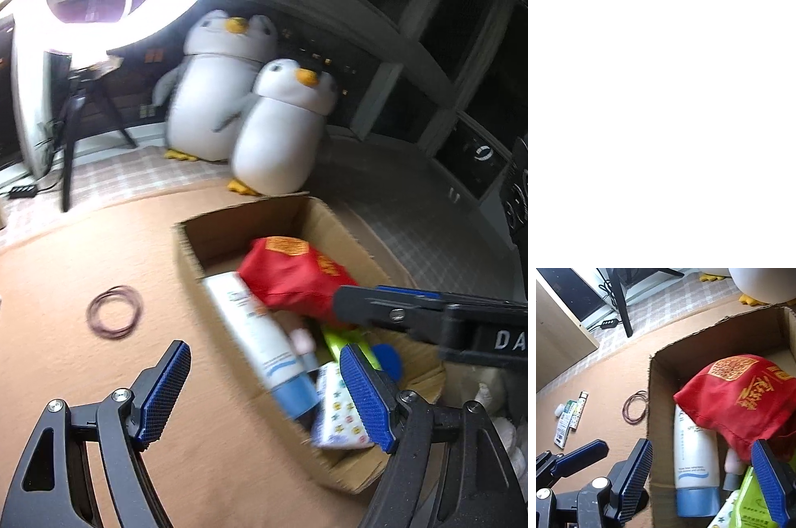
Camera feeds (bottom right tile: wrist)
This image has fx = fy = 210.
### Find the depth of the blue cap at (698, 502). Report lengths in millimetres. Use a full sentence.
The depth of the blue cap at (698, 502) is 175 mm.

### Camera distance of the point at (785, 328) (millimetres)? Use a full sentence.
The camera sees the point at (785, 328) at a depth of 194 mm.

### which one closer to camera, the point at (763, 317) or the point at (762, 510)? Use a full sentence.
Of the point at (763, 317) and the point at (762, 510), the lower depth value goes to the point at (762, 510).

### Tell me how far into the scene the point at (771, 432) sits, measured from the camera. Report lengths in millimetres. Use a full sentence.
Relative to the camera, the point at (771, 432) sits at a depth of 132 mm.

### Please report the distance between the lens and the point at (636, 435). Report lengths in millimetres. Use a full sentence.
The photo places the point at (636, 435) at a depth of 299 mm.

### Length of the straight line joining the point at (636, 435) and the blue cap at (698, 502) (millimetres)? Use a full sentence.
The 3D distance between the point at (636, 435) and the blue cap at (698, 502) comes to 150 mm.

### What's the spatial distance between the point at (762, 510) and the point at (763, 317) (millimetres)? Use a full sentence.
The vector from the point at (762, 510) to the point at (763, 317) has a length of 189 mm.

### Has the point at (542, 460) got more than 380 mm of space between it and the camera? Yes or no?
no

